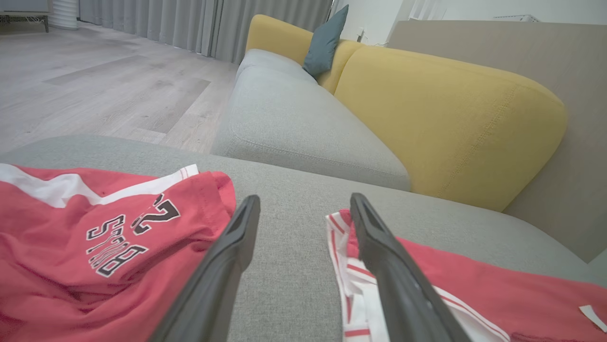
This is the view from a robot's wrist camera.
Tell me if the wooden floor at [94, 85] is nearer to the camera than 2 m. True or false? True
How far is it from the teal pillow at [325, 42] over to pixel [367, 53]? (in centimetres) About 53.7 cm
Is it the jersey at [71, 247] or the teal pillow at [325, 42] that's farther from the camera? The teal pillow
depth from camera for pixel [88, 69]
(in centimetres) About 146.4 cm
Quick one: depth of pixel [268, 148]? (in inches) About 21.3 in
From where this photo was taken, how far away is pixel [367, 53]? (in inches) About 49.0 in
